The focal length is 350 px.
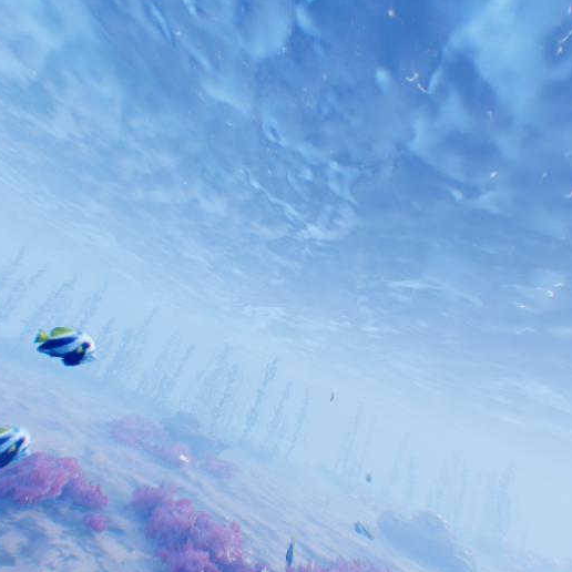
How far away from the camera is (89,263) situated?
5099 cm

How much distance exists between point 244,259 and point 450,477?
3563 cm

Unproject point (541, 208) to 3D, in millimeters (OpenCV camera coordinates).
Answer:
(8477, -2559, 11796)

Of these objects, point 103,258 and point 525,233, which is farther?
point 103,258

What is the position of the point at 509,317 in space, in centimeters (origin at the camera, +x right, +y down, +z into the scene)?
(1189, 168, 1885)

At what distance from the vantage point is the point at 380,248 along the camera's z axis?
699 inches

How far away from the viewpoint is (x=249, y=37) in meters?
10.4

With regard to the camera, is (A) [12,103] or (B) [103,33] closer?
(B) [103,33]

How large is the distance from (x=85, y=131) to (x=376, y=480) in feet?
271

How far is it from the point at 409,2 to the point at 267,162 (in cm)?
798

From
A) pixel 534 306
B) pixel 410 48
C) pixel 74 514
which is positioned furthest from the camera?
pixel 534 306

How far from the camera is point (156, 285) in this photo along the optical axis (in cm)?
4654

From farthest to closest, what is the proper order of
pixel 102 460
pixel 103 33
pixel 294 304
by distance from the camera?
1. pixel 294 304
2. pixel 103 33
3. pixel 102 460

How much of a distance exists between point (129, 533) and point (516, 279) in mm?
16814

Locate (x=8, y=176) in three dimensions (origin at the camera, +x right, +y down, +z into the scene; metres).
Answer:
(-23.69, -9.32, 30.39)

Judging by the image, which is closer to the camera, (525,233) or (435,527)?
(525,233)

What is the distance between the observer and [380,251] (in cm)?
1794

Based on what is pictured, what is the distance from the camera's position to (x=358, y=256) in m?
19.3

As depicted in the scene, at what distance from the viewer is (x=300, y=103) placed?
1180 centimetres

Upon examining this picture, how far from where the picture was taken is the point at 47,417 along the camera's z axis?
14018 millimetres

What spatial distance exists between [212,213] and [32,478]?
16565mm

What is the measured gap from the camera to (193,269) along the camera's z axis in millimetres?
33711

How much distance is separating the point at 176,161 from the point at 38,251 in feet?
178
